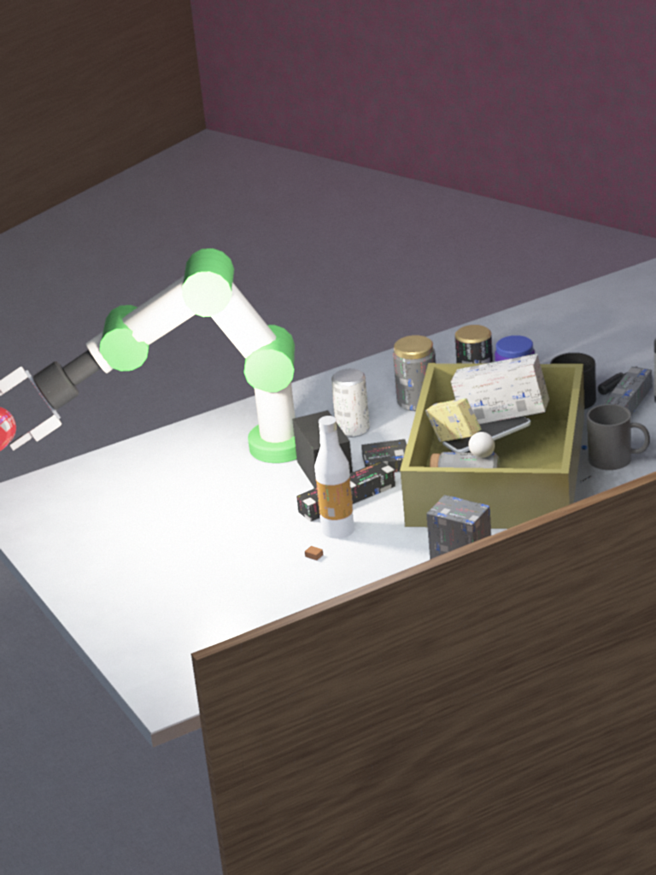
Length of the straight line joining the surface at (12,443) and the block at pixel (313,553)?
Around 70 cm.

Measure the mug at pixel (612,437) to the can at pixel (350,402), straight line.
Around 52 cm.

how far past the can at pixel (350,402) is the surface at (63,678), depth-wise
Around 102 cm.

I want to know how far the mug at pixel (612,437) is from the camera.
Around 389 cm.

How far into the scene is the box at pixel (502,389), counting from the camera?
Around 395 cm.

Say which is nearer to the lens: the surface at (420,8) or the block at pixel (313,553).
The block at pixel (313,553).

is the surface at (181,270) more distant from the lens than the surface at (350,573)
Yes or no?
Yes.

Depth of the surface at (597,502) from the viewer?
Around 325 cm.

